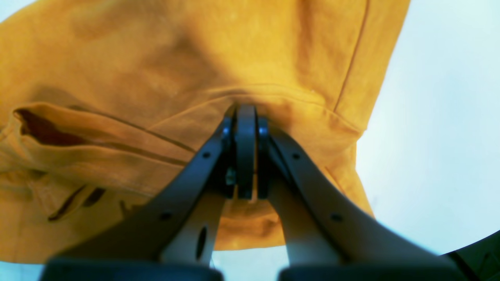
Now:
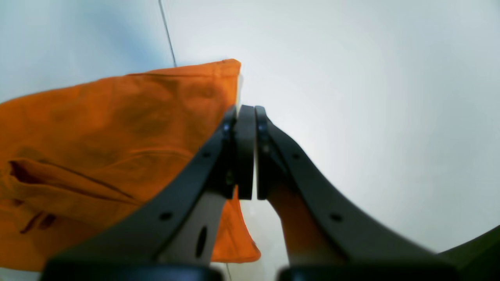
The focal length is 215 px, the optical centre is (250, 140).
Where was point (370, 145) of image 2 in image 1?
[423, 108]
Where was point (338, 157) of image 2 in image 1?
[373, 126]
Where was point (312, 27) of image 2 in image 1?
out of view
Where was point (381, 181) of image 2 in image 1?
[429, 159]
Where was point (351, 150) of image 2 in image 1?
[394, 115]
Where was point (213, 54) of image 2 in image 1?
out of view
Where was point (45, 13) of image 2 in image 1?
out of view
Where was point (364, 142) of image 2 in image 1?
[415, 104]
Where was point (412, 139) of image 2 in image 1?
[486, 100]
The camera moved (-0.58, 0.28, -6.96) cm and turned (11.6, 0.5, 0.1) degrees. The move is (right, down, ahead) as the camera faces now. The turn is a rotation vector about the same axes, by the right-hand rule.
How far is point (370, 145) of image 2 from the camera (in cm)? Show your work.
Same point in image 1: (423, 108)
Lens distortion: small
Without the rotation = (423, 108) rotated by (-11.6, -0.5, -0.1) degrees = (418, 152)
Shift in x = 418 - 370 = 48 px
Pixels from centre = 418 - 250 = 168 px
Depth = (focal length * move right - pixels from centre * move ahead) / shift = (215 * (-0.58) - 168 * (-6.96)) / 48 = (-124.7 - (-1169.28)) / 48 = 1044.58 / 48 = 21.8 cm
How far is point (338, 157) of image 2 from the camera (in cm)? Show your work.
Same point in image 1: (373, 126)
Lens distortion: small
Without the rotation = (373, 126) rotated by (-11.6, -0.5, -0.1) degrees = (371, 169)
Shift in x = 371 - 338 = 33 px
Pixels from centre = 371 - 250 = 121 px
Depth = (focal length * move right - pixels from centre * move ahead) / shift = (215 * (-0.58) - 121 * (-6.96)) / 33 = (-124.7 - (-842.16)) / 33 = 717.46 / 33 = 21.7 cm
